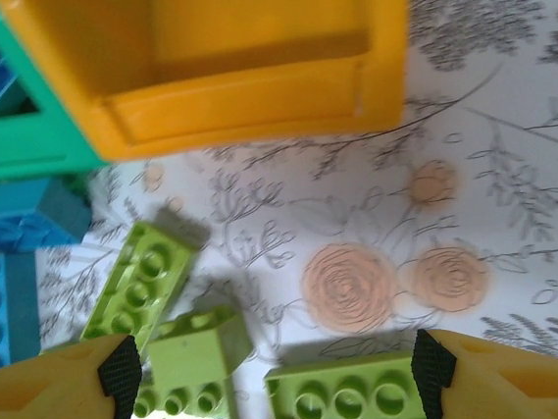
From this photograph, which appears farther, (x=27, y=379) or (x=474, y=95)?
(x=474, y=95)

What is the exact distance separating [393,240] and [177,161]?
0.352 feet

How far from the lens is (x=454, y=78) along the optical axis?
0.521 ft

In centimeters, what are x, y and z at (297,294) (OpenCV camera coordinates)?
(0.8, 3.8, 17.0)

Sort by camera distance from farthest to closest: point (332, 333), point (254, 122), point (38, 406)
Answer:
point (332, 333) → point (254, 122) → point (38, 406)

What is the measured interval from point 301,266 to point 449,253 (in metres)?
0.06

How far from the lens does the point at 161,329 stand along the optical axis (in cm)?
16.0

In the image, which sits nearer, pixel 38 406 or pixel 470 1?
pixel 38 406

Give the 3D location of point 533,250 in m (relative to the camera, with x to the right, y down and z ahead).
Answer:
(0.099, 0.016, 0.150)

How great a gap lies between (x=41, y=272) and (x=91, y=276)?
32 millimetres

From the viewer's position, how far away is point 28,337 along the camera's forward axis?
193 mm

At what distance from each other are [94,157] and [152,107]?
0.132ft

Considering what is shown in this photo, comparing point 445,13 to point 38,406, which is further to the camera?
point 445,13

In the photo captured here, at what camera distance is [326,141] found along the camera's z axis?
170 millimetres

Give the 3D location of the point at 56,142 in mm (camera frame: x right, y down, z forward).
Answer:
(-93, -28, 157)

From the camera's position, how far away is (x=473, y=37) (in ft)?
0.52

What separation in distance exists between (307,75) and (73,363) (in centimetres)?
10.6

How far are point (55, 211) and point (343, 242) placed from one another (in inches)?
5.15

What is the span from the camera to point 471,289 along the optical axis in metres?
0.15

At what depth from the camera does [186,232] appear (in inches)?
7.22

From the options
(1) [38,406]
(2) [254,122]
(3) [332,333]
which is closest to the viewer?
(1) [38,406]

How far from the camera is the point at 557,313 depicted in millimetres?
147

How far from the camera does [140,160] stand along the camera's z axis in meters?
0.19
